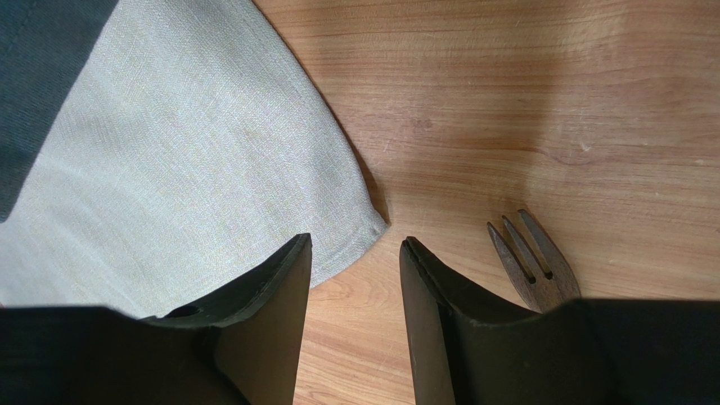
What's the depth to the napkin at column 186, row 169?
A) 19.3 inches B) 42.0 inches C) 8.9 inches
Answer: C
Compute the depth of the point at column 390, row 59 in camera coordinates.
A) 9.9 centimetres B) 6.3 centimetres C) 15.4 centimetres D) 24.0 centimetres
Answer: C
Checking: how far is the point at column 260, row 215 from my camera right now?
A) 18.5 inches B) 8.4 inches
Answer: B
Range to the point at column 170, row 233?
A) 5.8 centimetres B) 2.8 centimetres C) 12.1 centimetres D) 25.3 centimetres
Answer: D
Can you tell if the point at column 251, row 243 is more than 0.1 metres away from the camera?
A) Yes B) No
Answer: A
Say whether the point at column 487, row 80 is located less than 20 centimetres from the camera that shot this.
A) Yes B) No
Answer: A
